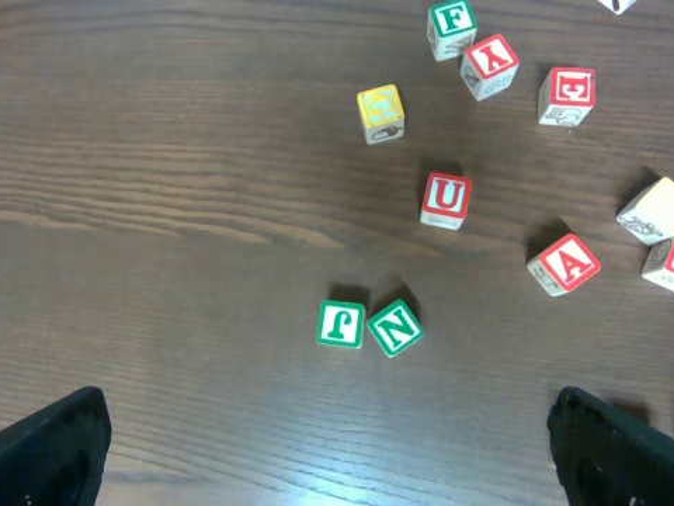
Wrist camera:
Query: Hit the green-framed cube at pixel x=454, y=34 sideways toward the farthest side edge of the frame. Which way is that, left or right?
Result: left
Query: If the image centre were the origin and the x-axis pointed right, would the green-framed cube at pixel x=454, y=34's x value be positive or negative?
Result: positive
